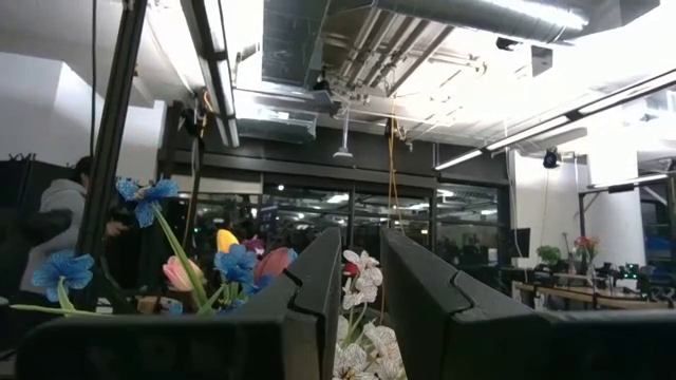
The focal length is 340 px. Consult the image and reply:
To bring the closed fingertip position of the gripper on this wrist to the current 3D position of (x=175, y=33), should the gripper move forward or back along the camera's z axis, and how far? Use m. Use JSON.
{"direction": "forward", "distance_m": 2.847}

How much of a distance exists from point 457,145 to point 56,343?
550.4 cm

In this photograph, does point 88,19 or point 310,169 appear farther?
point 310,169

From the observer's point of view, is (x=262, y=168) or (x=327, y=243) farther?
(x=262, y=168)

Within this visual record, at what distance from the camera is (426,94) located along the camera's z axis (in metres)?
3.874

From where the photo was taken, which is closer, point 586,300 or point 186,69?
point 586,300

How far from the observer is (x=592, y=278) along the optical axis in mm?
3243

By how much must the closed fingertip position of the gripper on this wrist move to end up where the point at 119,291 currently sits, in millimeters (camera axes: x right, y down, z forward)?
(-448, 195, 582)

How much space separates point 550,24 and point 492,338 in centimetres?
273.7

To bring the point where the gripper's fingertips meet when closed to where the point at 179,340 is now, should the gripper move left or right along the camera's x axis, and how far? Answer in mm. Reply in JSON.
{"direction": "left", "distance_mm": 27}

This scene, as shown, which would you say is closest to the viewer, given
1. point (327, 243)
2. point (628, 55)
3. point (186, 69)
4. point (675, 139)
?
point (327, 243)

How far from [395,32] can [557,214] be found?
364.9cm

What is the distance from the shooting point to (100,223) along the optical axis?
0.687m

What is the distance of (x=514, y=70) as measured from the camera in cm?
336.4

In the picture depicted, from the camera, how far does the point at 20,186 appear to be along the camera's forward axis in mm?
2837

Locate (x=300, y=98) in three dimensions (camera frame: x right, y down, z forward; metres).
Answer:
(-0.386, -0.951, 3.737)

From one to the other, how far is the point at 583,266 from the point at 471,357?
4078 mm

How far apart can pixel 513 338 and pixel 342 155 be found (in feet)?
16.546

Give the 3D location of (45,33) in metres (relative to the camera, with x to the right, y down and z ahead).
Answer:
(-2.502, -1.320, 2.940)

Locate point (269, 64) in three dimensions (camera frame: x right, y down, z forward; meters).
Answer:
(-0.532, -0.977, 2.763)

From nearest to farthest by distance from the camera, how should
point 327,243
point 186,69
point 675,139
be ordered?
point 327,243
point 186,69
point 675,139

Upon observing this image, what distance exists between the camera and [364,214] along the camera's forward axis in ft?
16.329

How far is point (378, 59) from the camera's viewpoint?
3.329 m

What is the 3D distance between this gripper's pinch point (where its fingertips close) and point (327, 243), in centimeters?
2.1

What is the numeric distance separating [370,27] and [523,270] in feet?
9.661

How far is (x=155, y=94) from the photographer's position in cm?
393.5

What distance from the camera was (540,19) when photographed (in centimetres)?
213.8
